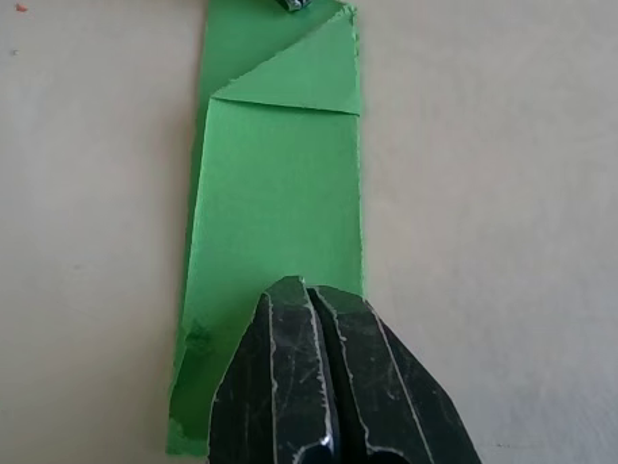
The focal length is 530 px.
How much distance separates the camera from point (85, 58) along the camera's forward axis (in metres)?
0.132

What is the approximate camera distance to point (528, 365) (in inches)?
4.00

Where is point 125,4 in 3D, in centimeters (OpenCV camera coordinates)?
(-4.9, -6.1, 13.9)

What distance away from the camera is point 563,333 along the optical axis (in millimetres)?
104

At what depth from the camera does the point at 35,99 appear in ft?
0.415

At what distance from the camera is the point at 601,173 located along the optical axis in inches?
4.67

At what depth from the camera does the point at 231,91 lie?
4.92 inches

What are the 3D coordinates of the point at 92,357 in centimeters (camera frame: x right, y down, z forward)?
(-4.2, 2.5, 10.1)

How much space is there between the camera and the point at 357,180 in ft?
0.389

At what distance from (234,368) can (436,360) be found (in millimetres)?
46

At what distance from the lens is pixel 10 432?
0.313 feet

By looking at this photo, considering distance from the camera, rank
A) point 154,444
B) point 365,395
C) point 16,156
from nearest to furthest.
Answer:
point 365,395 < point 154,444 < point 16,156

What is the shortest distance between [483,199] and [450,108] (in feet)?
0.077

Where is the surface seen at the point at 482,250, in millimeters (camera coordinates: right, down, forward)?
(35, 4, 111)

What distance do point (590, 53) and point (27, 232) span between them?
13.8 cm

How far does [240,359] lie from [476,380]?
0.165 feet

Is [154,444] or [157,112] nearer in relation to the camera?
[154,444]

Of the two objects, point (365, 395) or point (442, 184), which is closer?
point (365, 395)

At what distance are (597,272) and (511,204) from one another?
2.1 cm

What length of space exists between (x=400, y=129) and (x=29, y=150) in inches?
3.42

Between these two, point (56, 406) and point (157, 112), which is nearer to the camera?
point (56, 406)

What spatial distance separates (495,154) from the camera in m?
0.120

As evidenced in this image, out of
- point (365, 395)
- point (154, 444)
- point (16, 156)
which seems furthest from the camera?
point (16, 156)
